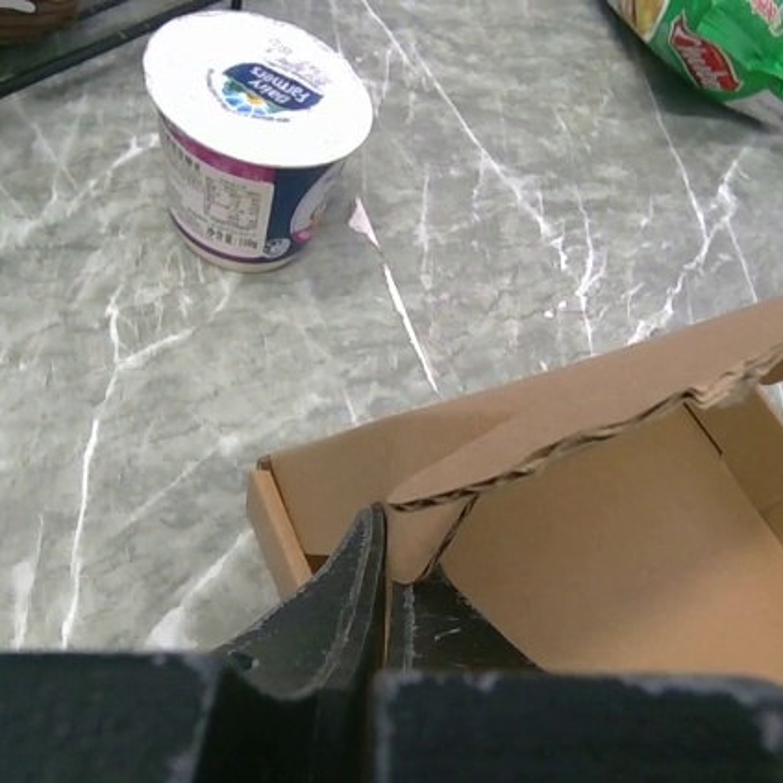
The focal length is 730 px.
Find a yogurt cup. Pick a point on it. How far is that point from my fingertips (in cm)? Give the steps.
Where the fingertips would meet: at (398, 535), depth ≈ 14.9 cm
Yogurt cup: at (263, 110), depth ≈ 23.2 cm
Ahead = object depth - fingertip depth = 23.2 - 14.9 = 8.3 cm
Right of the fingertips ≈ -4.7 cm
Down from the fingertips ≈ -12.7 cm
Straight-line distance = √(ahead² + right² + down²) = √(8.3² + (-4.7)² + (-12.7)²) = 15.9 cm
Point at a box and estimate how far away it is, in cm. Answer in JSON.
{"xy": [621, 504], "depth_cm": 27.4}
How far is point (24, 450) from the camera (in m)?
0.219
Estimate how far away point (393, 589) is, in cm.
10.4
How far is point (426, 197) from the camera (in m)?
0.331
